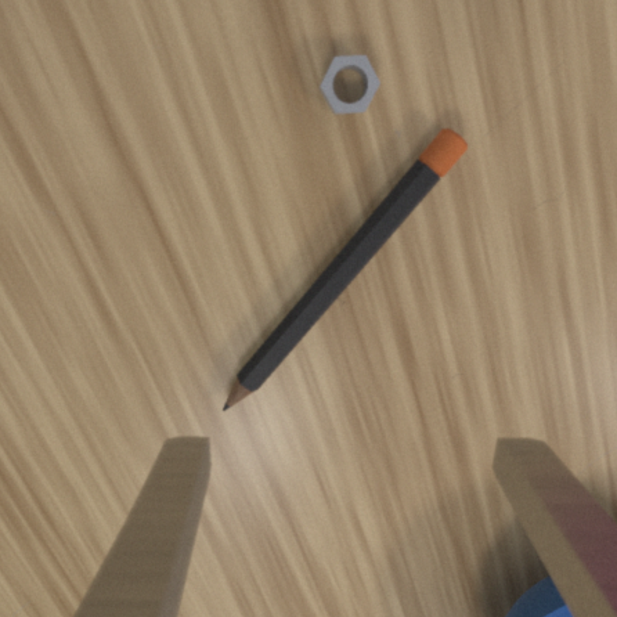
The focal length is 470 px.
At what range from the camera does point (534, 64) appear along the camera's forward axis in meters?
0.15

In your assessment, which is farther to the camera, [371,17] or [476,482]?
[476,482]

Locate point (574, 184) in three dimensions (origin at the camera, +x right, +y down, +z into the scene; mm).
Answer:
(92, -43, 164)

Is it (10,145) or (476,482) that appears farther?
(476,482)

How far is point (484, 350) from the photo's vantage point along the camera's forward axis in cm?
18.5

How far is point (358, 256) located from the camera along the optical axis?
0.525 feet

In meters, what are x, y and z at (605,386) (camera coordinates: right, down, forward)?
(0.118, 0.031, 0.193)

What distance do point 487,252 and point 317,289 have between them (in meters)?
0.06

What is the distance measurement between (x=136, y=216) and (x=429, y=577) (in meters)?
0.21

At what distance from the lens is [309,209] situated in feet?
0.54

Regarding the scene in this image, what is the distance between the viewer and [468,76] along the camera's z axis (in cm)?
15.1

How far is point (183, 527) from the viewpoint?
2.40 inches

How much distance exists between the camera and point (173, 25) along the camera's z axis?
14.2 cm

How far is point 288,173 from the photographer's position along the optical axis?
15.9 centimetres

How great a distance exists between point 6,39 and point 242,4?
76mm

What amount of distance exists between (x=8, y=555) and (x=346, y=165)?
0.746 feet
